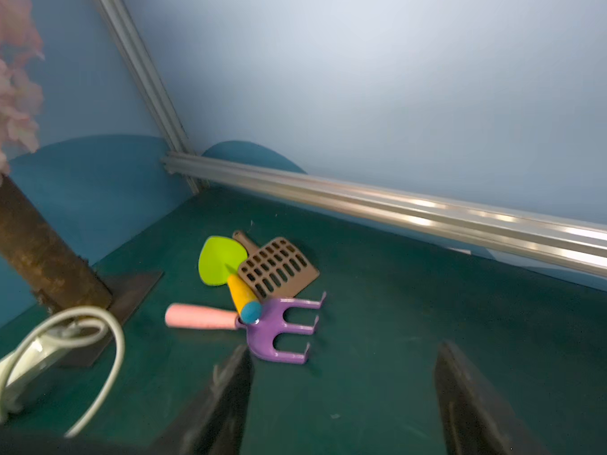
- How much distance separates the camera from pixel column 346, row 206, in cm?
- Somewhere near 41.6 cm.
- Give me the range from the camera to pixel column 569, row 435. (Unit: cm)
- That's 22.2 cm.
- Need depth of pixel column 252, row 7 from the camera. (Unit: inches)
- I'd say 15.8 in.
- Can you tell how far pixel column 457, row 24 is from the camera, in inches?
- The camera is 10.1 in from pixel column 457, row 24.
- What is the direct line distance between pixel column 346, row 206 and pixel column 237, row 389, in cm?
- Approximately 34.0 cm.
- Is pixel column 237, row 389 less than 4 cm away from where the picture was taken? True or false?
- False
